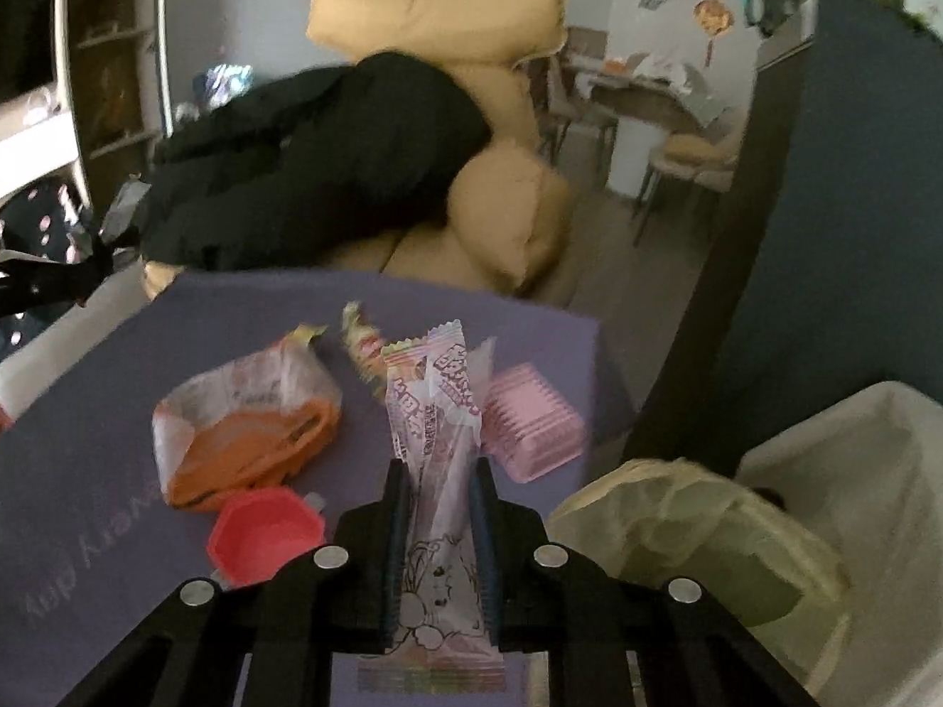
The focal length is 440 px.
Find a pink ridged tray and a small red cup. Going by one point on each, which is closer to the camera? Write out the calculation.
Pink ridged tray: pixel (532, 430), depth ≈ 28.2 cm
Small red cup: pixel (262, 533), depth ≈ 23.6 cm
Compare the depths: 23.6 < 28.2
Closer: small red cup
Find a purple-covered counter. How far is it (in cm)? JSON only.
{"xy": [81, 512], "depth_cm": 24.4}
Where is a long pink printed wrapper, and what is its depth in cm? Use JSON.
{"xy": [436, 455], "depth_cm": 13.2}
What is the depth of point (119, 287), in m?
1.420
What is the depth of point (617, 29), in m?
2.881
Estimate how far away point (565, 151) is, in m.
3.261
